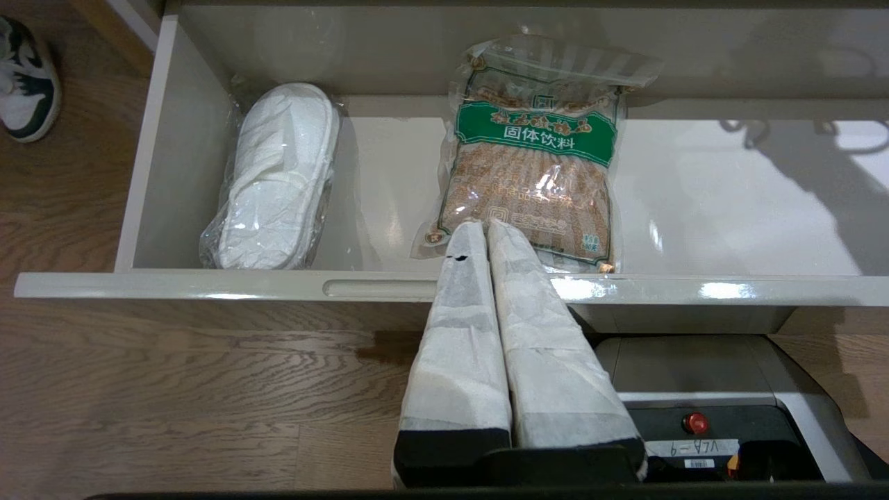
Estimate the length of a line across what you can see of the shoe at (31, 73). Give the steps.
Actual size ≈ 26.8 cm
Endpoints: (31, 30), (31, 142)
Size in pixels = 142 - 30 = 112 px
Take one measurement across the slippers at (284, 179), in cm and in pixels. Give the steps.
Actual size ≈ 10.0 cm
Endpoints: (234, 170), (323, 187)
Size in pixels = √((323 - 234)² + (187 - 170)²) = 91 px
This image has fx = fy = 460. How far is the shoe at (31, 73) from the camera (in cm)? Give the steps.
Depth = focal length × actual size / size in pixels = 460 × 26.8 / 112 = 110.1 cm
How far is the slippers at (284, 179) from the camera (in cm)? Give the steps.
Depth = focal length × actual size / size in pixels = 460 × 10.0 / 91 = 50.5 cm
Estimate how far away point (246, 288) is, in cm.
31.9
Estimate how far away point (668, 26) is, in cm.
45.7
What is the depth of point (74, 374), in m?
0.89
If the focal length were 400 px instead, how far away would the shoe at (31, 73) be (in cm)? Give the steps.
Depth = focal length × actual size / size in pixels = 400 × 26.8 / 112 = 95.7 cm
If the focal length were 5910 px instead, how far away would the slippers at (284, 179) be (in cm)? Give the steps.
Depth = focal length × actual size / size in pixels = 5910 × 10.0 / 91 = 649.5 cm
